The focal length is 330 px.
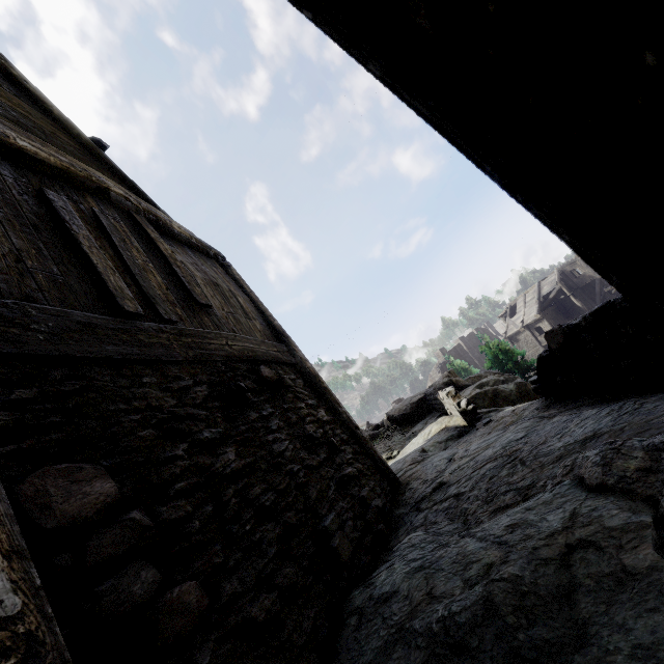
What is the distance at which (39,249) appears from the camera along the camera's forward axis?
8.32ft

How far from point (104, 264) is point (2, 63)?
135 inches

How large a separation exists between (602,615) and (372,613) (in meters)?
1.29

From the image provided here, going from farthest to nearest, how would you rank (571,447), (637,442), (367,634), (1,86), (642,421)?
1. (1,86)
2. (571,447)
3. (642,421)
4. (637,442)
5. (367,634)

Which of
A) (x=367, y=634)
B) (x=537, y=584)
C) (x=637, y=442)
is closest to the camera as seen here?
(x=537, y=584)

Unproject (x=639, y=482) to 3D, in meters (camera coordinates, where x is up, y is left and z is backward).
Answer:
(-0.84, -1.72, -1.85)

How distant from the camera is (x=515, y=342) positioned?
3884 centimetres

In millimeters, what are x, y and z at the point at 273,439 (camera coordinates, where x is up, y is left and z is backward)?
(-1101, 601, -3404)

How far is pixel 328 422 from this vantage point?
489 centimetres

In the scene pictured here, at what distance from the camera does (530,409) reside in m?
4.69

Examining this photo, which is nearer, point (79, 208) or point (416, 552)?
point (416, 552)

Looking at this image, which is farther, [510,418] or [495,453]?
[510,418]

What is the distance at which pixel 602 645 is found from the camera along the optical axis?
3.92 feet

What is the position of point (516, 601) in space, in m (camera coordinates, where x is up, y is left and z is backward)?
(-1.23, -0.84, -1.52)

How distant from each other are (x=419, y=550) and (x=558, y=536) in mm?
1051

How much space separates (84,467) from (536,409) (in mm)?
4812

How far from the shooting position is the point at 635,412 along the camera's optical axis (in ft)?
8.71

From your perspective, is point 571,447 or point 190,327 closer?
point 571,447

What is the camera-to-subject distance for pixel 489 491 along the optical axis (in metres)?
3.08

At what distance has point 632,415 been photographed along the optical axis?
8.67ft

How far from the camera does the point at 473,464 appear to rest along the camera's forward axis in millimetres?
3986

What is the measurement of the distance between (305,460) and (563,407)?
123 inches

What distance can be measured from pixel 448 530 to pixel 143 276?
3767mm
